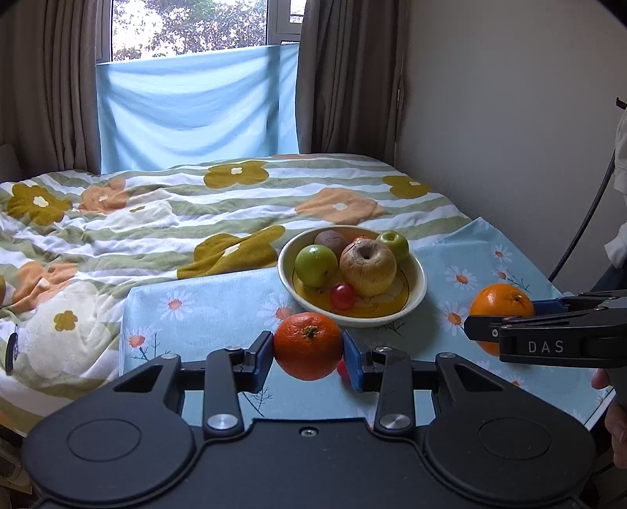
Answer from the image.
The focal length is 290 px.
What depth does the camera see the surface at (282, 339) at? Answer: 14.0 centimetres
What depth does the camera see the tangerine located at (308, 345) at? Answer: 13.6 centimetres
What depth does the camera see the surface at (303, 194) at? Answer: 101.9 centimetres
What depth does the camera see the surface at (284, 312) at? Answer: 35.7 centimetres
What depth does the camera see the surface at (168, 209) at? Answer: 89.5 centimetres
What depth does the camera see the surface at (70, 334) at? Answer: 47.7 centimetres
